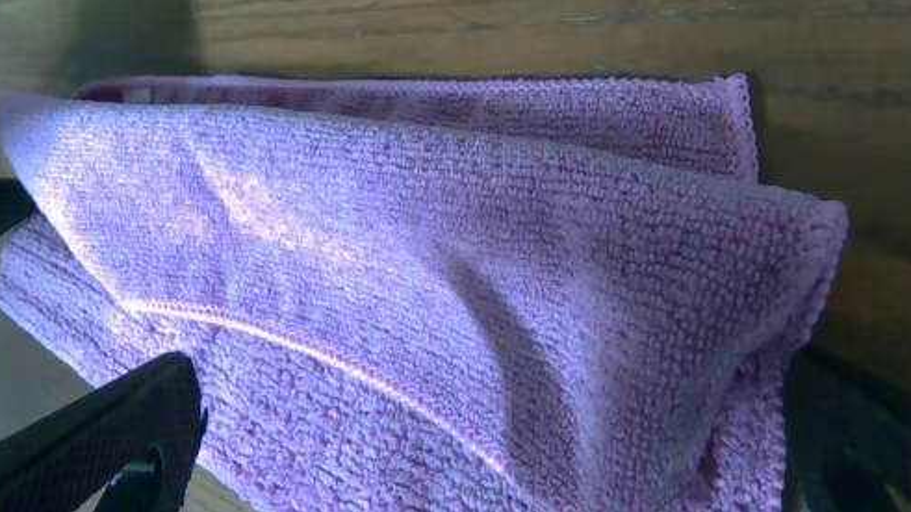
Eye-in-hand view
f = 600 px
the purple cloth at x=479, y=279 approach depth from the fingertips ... 0.025 m
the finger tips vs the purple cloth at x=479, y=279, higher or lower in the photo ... lower
